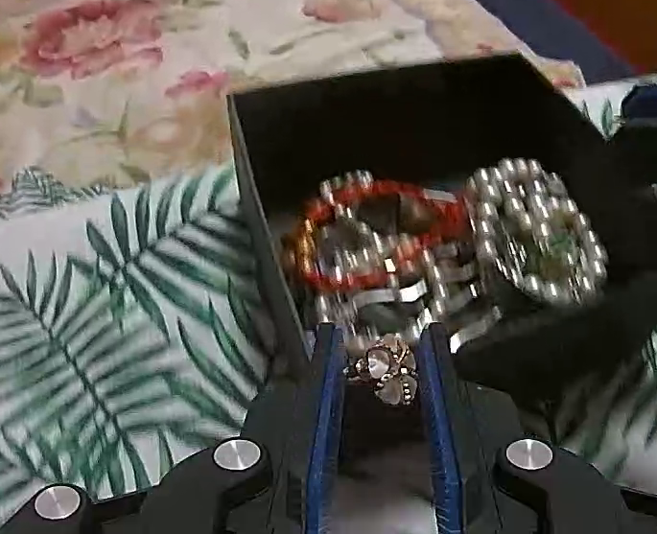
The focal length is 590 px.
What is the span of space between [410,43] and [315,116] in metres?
0.754

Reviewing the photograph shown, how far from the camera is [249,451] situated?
0.085 m

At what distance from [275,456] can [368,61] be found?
84.3 centimetres

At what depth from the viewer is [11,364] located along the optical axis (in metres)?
0.201

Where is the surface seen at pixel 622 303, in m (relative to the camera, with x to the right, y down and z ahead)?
(0.085, 0.012, 0.158)

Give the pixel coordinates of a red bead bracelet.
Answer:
(375,238)

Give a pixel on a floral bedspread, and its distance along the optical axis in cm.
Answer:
(154,51), 90.3 cm

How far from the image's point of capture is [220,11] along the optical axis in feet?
3.277

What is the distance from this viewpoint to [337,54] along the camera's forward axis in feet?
2.903

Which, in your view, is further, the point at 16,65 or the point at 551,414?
the point at 16,65

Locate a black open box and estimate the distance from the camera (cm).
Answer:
(538, 108), 22.9 cm

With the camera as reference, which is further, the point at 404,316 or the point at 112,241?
the point at 112,241

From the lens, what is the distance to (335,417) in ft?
0.329

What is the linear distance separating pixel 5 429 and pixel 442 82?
219 mm

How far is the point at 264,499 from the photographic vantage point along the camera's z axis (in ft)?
0.263

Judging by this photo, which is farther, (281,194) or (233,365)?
(281,194)

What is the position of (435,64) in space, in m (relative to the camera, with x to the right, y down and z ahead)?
(0.043, -0.082, 0.227)

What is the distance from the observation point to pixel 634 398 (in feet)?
0.625

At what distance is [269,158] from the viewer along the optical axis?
9.11 inches

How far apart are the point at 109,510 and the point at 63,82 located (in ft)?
3.011
